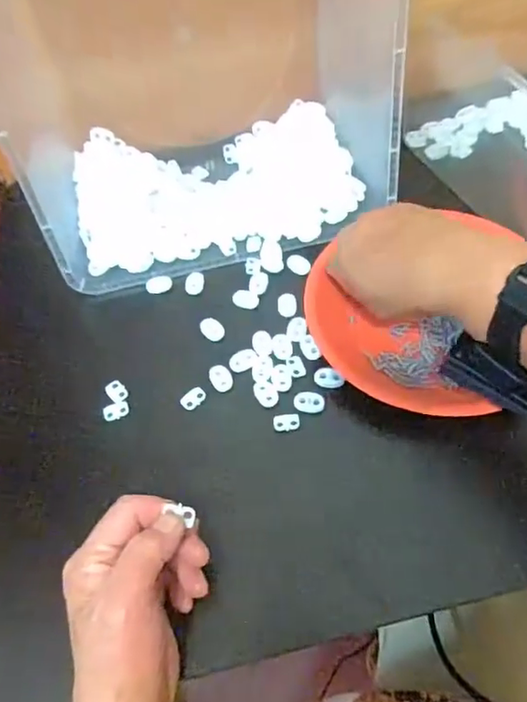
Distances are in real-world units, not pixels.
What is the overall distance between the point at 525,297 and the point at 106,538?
10.40 inches

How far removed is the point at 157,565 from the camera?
0.914 ft

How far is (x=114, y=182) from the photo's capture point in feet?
1.693

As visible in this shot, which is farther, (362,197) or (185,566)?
(362,197)

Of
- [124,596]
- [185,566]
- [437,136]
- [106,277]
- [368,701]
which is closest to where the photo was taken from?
[124,596]

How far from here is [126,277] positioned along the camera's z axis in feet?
1.568

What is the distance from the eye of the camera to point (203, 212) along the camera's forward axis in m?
0.510

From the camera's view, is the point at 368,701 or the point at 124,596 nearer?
the point at 124,596

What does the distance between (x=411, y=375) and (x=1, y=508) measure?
30.5cm

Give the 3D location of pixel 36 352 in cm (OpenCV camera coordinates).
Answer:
(-18.3, 0.1, 43.6)

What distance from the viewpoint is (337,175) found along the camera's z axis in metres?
0.520

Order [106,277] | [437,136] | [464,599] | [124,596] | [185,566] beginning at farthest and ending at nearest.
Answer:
[437,136]
[106,277]
[464,599]
[185,566]
[124,596]

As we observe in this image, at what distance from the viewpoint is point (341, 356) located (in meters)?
0.404

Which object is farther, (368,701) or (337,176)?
(337,176)

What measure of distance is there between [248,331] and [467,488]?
20.2cm

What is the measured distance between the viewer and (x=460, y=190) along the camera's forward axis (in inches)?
20.39

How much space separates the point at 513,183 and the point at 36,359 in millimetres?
462

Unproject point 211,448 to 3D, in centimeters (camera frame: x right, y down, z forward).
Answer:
(-3.9, 7.2, 40.0)

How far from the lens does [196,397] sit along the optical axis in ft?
1.364

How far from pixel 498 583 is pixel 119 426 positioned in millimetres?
282

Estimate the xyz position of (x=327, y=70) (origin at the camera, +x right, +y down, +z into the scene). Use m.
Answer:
(0.062, -0.274, 0.526)

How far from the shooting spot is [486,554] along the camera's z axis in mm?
351

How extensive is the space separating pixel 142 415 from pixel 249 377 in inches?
3.43
